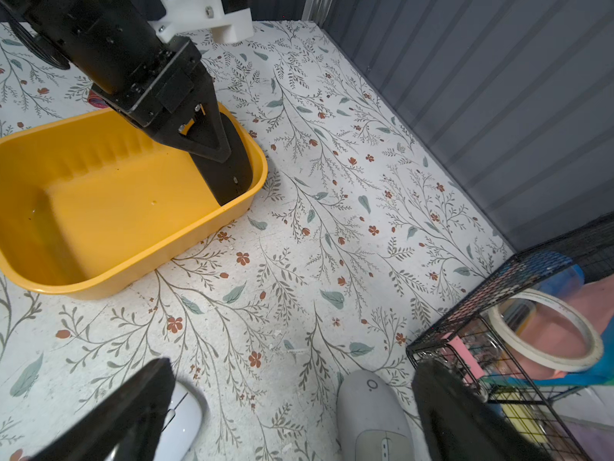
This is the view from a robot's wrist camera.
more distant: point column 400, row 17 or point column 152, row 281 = point column 400, row 17
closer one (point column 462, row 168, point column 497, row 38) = point column 497, row 38
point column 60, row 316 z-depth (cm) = 22.8
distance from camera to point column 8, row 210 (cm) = 22.3
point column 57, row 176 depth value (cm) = 26.5
